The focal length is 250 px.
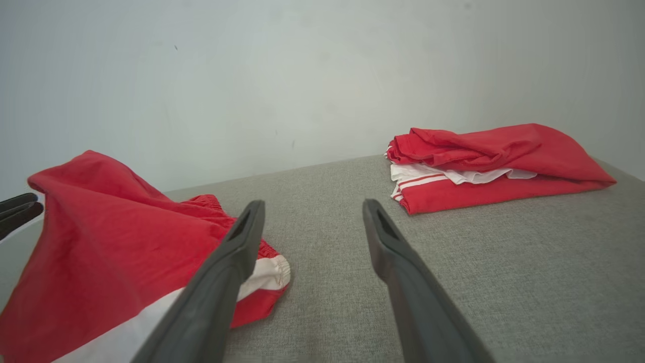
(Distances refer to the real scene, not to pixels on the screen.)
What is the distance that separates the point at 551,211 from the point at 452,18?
0.387 metres

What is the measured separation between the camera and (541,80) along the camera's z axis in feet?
1.566

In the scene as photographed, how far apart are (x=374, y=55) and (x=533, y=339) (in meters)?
0.475

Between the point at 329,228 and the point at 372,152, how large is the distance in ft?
1.137

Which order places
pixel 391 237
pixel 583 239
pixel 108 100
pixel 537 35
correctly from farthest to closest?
pixel 108 100 → pixel 537 35 → pixel 583 239 → pixel 391 237

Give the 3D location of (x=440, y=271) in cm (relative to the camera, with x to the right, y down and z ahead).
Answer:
(9.5, 7.3, 19.5)

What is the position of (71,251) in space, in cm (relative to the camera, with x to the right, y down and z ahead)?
(-17.9, 5.1, 16.9)

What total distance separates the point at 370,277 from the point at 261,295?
0.284ft

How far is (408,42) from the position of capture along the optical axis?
1.516 ft

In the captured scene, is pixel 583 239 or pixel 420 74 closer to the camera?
pixel 583 239

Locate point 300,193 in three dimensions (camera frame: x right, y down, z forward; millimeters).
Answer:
(-29, 19, 338)

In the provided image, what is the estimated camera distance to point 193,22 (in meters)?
0.461

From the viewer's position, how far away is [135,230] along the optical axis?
0.515 ft

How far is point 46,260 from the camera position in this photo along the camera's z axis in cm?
16.2

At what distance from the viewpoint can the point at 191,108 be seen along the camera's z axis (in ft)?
1.759

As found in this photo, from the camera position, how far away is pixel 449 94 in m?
0.502

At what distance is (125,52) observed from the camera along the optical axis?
48.9 cm

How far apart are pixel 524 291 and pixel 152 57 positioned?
2.198ft

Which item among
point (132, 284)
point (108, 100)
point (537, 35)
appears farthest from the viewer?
point (108, 100)

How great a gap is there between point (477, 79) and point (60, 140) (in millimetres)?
968

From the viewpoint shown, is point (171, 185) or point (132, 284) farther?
point (171, 185)

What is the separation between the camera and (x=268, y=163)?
591 millimetres

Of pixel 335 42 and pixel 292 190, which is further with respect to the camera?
pixel 335 42
